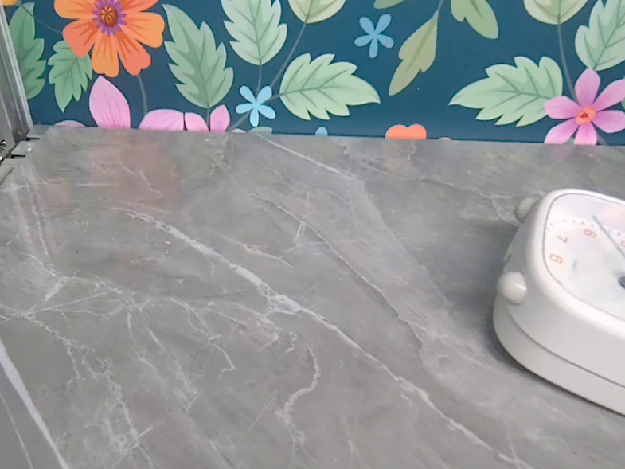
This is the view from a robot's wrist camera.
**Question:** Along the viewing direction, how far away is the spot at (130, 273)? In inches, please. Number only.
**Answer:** 11.3

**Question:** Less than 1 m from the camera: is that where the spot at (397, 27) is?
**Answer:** yes

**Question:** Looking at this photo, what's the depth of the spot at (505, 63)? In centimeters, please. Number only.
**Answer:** 44.1

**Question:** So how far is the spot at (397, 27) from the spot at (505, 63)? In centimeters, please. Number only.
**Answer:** 8.5

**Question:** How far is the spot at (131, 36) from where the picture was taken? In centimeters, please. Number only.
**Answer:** 42.6

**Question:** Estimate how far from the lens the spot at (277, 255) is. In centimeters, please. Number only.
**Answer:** 30.7

